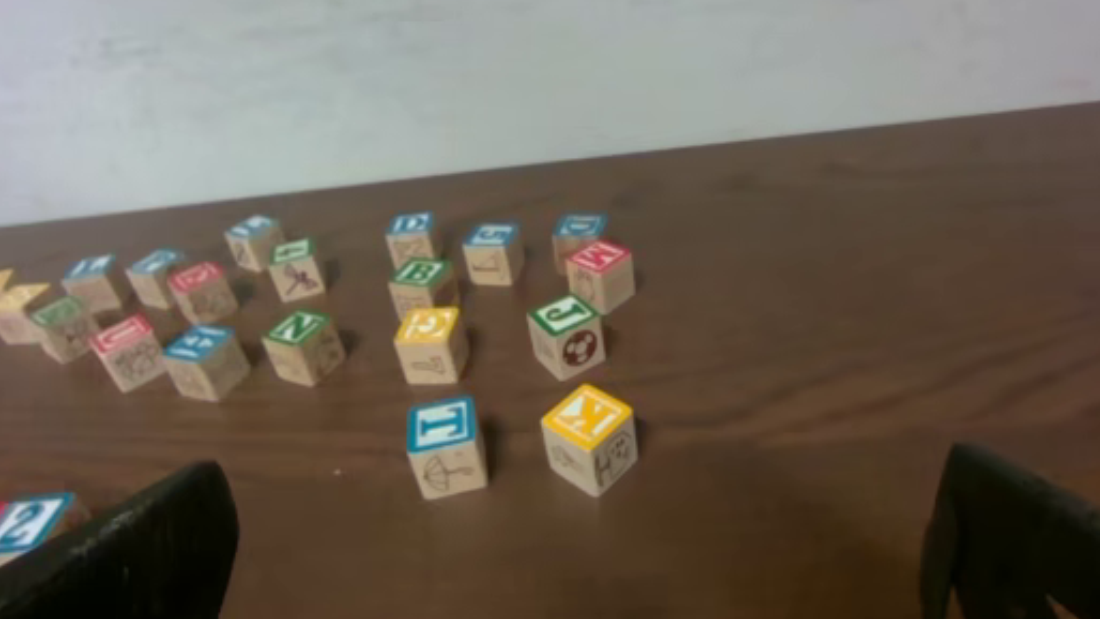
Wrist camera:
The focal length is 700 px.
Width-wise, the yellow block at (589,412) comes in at 27 mm.
